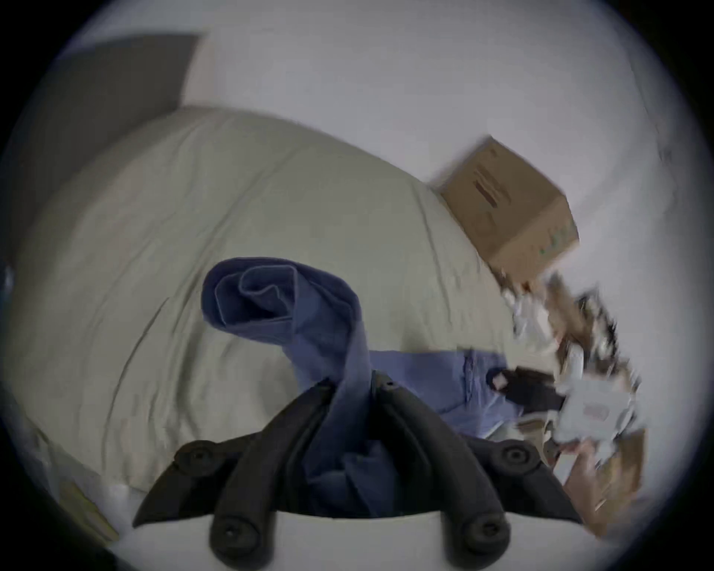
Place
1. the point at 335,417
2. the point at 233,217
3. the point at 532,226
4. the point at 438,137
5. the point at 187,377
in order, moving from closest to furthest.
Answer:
the point at 335,417
the point at 187,377
the point at 233,217
the point at 532,226
the point at 438,137

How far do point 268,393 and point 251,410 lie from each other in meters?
0.029

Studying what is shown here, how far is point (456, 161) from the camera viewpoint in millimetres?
994

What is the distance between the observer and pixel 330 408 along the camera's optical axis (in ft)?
0.247

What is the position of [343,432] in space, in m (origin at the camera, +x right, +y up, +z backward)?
(-0.006, -0.061, -0.075)

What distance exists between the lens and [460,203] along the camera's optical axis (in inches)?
39.73

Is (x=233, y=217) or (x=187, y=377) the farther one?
(x=233, y=217)

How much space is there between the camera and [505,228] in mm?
756

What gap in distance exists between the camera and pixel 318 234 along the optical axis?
1.313 feet

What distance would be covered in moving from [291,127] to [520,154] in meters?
1.346

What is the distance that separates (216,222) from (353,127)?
86.1cm

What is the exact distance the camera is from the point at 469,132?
0.836 metres

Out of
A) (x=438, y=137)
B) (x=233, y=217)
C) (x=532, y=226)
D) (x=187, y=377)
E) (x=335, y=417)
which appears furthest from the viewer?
(x=438, y=137)

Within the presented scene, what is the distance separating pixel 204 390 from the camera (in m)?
0.171

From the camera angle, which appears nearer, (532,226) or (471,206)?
(532,226)

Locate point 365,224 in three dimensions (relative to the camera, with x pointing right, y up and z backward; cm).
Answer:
(1.9, 15.1, -50.1)

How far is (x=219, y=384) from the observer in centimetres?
18.4

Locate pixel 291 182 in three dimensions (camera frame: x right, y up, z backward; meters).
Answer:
(-0.162, 0.257, -0.466)

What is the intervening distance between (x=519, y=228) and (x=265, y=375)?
97.9 centimetres

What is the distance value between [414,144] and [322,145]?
19.72 inches

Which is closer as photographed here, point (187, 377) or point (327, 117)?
point (187, 377)

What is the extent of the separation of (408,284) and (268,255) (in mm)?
282

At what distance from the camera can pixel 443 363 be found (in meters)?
0.348
